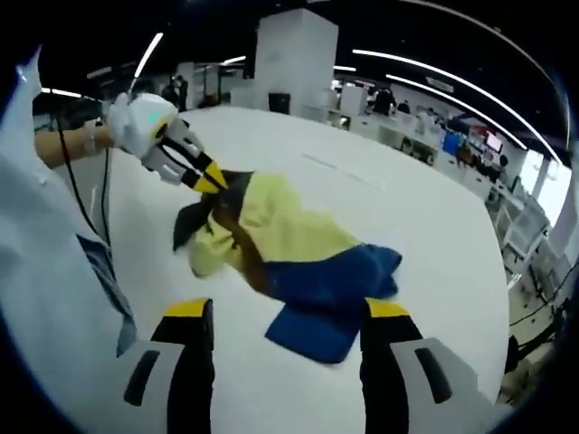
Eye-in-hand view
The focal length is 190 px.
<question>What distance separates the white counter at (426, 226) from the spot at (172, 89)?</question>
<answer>21.3 ft</answer>
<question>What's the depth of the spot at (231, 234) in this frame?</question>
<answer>0.8 ft</answer>
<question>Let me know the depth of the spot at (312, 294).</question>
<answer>0.7 ft</answer>
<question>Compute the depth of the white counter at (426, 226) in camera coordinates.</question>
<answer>1.2 ft</answer>
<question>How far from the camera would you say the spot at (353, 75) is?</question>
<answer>19.7 ft</answer>
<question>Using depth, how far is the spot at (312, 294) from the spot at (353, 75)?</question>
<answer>28.9 ft</answer>
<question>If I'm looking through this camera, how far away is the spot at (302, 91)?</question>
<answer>8.5 ft</answer>
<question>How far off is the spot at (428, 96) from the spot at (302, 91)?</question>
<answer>19.9 ft</answer>
